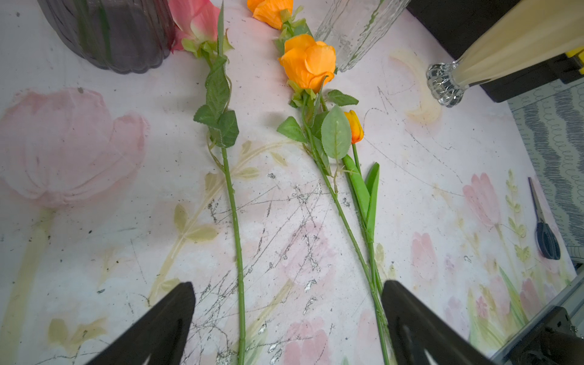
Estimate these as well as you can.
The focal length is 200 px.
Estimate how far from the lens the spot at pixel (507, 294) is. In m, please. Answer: It's roughly 0.366 metres from the lens.
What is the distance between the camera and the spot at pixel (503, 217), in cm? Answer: About 41.2 centimetres from the camera.
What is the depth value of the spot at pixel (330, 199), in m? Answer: I'd say 0.278 metres.
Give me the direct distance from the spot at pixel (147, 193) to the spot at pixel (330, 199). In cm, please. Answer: My estimate is 21.1 centimetres.
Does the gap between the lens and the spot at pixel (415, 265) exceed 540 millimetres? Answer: No
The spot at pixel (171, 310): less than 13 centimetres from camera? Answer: Yes
